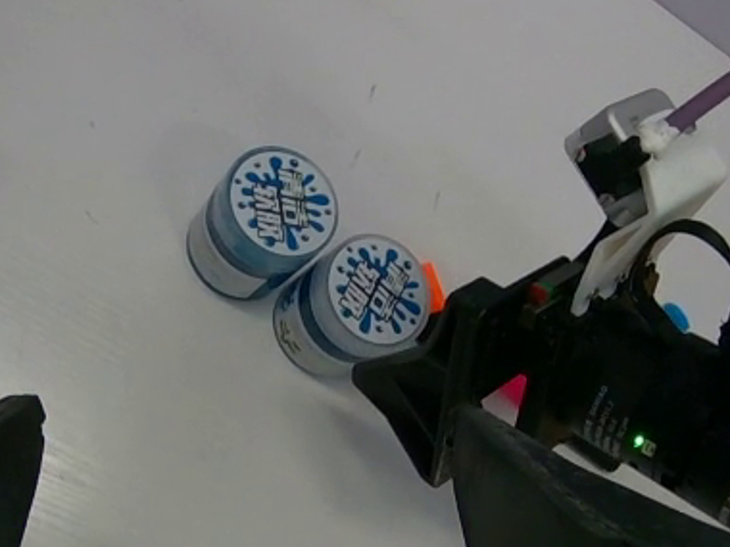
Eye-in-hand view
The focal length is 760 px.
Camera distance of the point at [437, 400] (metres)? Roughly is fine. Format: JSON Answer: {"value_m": 0.34}
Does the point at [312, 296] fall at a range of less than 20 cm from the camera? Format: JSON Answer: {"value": false}
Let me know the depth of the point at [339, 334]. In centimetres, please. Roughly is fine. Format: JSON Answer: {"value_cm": 39}
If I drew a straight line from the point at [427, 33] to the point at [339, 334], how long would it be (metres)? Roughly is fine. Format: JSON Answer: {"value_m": 0.28}
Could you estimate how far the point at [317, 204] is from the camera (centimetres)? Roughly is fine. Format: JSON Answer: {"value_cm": 40}
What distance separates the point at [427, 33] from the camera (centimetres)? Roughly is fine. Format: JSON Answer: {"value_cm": 57}
